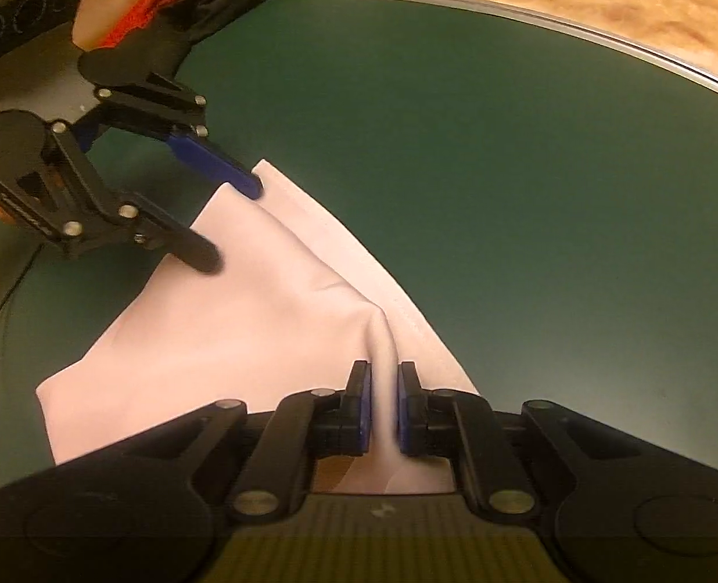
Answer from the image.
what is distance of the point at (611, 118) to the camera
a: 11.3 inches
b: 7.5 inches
b
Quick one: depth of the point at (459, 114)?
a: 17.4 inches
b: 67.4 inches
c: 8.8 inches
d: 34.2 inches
c
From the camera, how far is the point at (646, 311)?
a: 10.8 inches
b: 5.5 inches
b
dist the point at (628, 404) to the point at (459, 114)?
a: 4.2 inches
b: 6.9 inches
b
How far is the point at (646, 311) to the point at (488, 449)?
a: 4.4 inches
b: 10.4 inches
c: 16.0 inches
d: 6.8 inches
a
